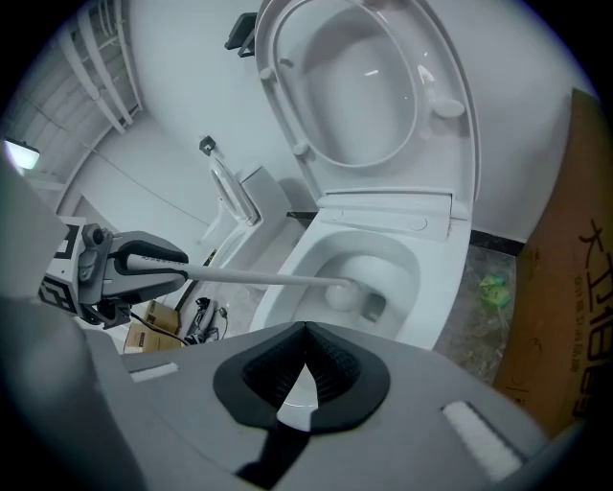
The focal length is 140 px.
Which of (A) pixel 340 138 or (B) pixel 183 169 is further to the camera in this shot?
(B) pixel 183 169

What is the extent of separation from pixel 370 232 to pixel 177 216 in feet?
8.679

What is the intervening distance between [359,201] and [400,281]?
0.228 metres

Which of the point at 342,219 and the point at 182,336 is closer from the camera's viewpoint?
the point at 342,219

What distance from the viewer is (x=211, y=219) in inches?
84.22

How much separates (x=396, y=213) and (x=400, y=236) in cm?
4.9

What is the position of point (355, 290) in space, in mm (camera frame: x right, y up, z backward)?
(136, -112, -373)

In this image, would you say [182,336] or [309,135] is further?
[182,336]

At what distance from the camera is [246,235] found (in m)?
0.805

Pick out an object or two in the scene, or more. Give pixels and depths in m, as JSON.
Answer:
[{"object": "handle", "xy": [259, 279], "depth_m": 0.224}]

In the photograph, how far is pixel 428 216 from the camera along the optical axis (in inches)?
8.35

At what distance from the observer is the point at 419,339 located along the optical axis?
0.468 ft

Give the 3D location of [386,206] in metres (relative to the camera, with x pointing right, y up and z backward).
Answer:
(0.167, 0.087, -0.271)

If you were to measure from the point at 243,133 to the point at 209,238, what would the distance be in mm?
1275

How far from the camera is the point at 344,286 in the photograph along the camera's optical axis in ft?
1.187

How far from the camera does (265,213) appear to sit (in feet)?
2.634

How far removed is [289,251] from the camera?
1043 mm

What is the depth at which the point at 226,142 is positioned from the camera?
95.3 cm
